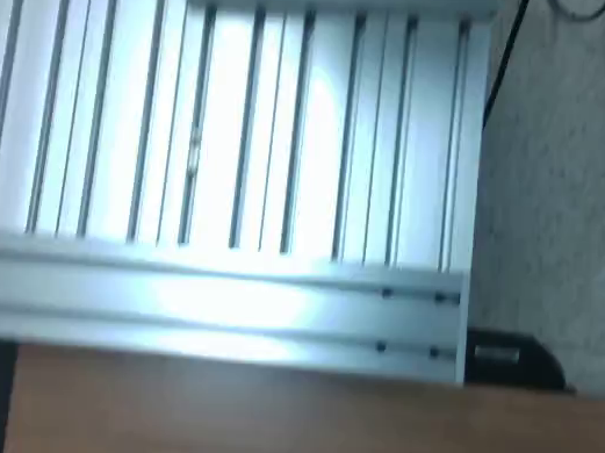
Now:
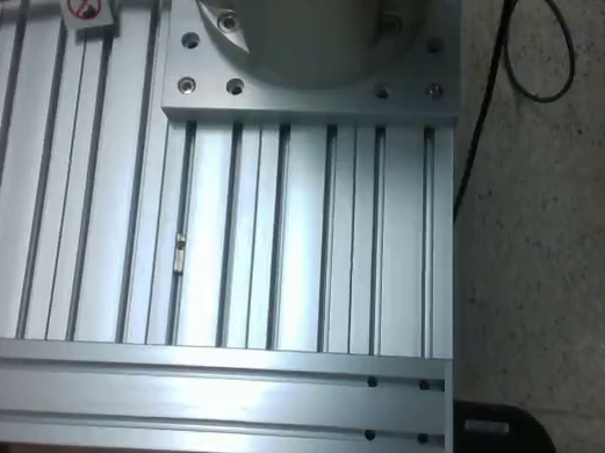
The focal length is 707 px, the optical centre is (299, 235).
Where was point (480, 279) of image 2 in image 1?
[499, 208]
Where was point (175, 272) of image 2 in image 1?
[189, 171]
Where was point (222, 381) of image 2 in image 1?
[234, 283]
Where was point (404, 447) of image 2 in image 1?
[415, 361]
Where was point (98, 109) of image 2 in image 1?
out of view
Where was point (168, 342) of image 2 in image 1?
[181, 242]
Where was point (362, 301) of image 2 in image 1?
[383, 208]
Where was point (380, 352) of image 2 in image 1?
[396, 260]
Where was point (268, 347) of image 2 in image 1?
[282, 251]
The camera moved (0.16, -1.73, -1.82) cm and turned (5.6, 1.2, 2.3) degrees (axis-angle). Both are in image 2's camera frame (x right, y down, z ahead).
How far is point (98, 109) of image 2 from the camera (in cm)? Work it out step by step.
In image 1: out of view, so can't triangulate
Depth by eye: about 46.4 cm
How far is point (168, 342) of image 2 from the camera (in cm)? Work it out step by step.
In image 1: (181, 242)
Lens distortion: small
Corrected for the turn = (181, 242) rotated by (-5.6, -1.2, -2.3) degrees = (167, 317)
Shift in y = 317 - 342 = -25 px
Pixels from centre = 317 - 235 = 82 px
Depth = (focal length * move down - pixels from centre * move ahead) / shift = (707 * (-1.73) - 82 * (-1.82)) / (-25) = (-1223.11 - (-149.24)) / (-25) = -1073.87 / (-25) = 43.0 cm
